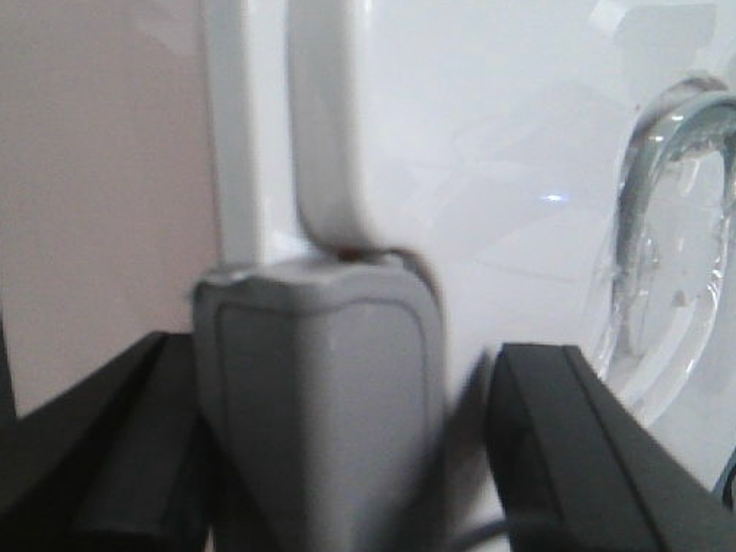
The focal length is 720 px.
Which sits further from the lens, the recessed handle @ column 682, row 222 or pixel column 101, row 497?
the recessed handle @ column 682, row 222
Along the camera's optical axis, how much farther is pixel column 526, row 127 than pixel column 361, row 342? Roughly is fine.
3 cm
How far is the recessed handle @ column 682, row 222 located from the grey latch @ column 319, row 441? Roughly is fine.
15 cm
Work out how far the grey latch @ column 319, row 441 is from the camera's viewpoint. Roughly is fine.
9 cm
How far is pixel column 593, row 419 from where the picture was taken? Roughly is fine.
9 cm
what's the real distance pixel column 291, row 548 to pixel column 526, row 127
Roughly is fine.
7 cm
